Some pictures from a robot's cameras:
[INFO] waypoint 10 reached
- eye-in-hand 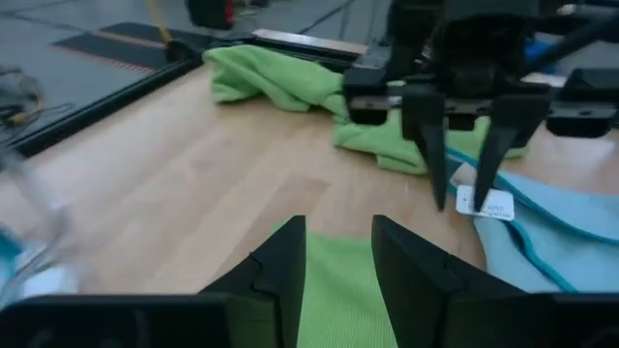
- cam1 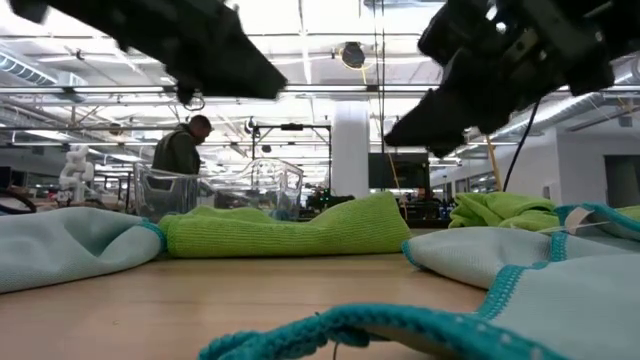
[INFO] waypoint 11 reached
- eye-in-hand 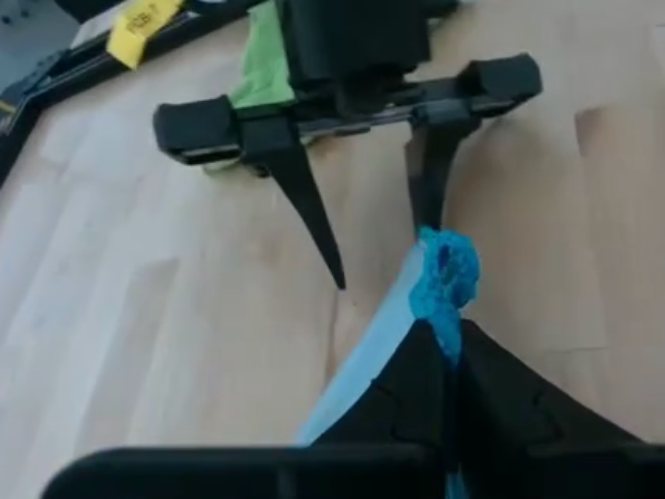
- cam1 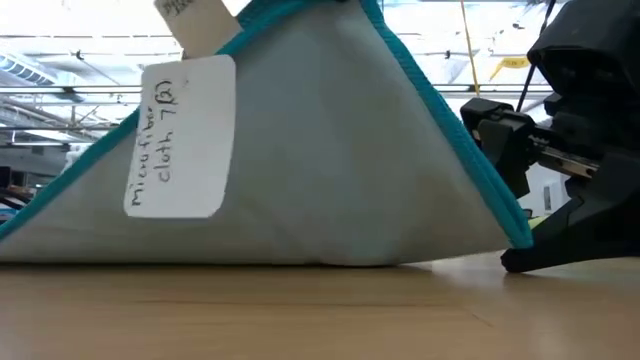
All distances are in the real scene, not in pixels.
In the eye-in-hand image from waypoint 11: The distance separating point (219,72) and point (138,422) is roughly 33.0 centimetres.
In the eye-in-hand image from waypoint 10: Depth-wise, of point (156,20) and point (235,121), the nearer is point (235,121).
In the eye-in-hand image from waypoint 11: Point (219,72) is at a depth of 50.2 centimetres.
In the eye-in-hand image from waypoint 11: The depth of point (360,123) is 25.1 centimetres.
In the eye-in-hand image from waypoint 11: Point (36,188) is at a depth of 58.8 centimetres.
